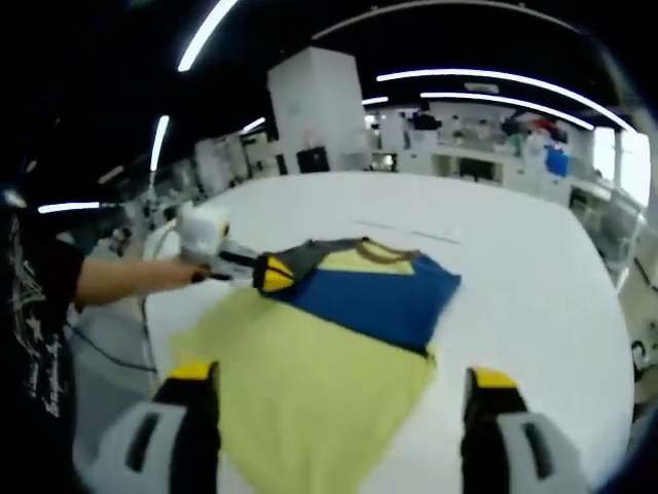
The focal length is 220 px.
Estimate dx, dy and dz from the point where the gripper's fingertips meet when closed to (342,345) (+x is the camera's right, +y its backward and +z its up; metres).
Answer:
(-0.005, -0.132, -0.044)

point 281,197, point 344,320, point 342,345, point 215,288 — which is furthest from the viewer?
point 281,197

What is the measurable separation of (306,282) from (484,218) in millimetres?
500

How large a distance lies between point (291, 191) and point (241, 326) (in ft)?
2.871

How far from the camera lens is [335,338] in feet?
0.886

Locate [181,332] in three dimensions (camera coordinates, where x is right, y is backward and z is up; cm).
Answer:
(-29.3, -31.2, -12.4)

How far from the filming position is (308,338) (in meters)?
0.277

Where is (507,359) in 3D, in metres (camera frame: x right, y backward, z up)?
(0.205, -0.183, -0.113)

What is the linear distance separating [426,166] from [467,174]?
1176 millimetres

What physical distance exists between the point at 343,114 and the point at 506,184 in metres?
2.331

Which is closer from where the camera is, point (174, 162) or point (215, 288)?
point (215, 288)

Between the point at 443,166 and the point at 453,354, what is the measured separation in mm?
2697

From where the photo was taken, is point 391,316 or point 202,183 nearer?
point 391,316

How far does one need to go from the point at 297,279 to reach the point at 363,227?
9.37 inches

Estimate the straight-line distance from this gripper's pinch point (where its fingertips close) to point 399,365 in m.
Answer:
0.123

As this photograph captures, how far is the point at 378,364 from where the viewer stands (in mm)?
226

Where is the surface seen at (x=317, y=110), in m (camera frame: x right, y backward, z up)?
(-0.281, -2.341, 2.095)

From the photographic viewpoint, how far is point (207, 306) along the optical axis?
36.8cm

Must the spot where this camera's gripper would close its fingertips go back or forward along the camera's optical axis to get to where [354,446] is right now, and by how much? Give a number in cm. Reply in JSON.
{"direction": "forward", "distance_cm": 2.4}

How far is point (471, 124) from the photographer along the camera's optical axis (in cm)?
399.2

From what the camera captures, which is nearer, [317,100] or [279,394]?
[279,394]

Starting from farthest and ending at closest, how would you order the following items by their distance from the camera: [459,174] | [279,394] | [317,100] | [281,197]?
[459,174] > [317,100] > [281,197] > [279,394]

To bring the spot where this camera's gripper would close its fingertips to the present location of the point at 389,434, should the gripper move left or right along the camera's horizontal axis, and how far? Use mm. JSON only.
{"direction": "right", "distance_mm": 37}

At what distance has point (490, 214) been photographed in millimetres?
503

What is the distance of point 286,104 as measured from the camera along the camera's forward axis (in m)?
2.478

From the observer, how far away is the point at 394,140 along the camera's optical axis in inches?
83.64

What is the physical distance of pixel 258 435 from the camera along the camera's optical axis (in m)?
0.166
